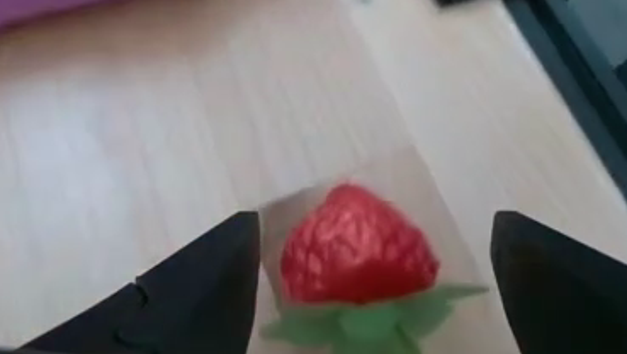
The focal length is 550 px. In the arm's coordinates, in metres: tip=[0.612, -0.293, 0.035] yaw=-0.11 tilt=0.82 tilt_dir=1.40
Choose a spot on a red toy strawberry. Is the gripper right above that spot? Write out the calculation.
Red toy strawberry: at (366, 298)
Going straight down, the gripper lands at: (381, 240)
Error right in the image ≈ -0.002 m
Error up in the image ≈ -0.010 m
Image right, in the arm's axes = (cos(yaw), sin(yaw)) = (cos(-0.11), sin(-0.11)) = (0.994, -0.110)
Image up, in the arm's axes = (-sin(yaw), cos(yaw)) = (0.110, 0.994)
Move = error right × image right + error up × image up = -0.002 × (0.994, -0.110) + (-0.010) × (0.110, 0.994) = (-0.003, -0.010) m
New position = tip + move = (0.612, -0.293) + (-0.003, -0.010) = (0.609, -0.303) m
Length of the move = √((-0.003)² + (-0.010)²) = 0.010 m
Lined up (within 0.02 m)? 0.010 < 0.02, so yes
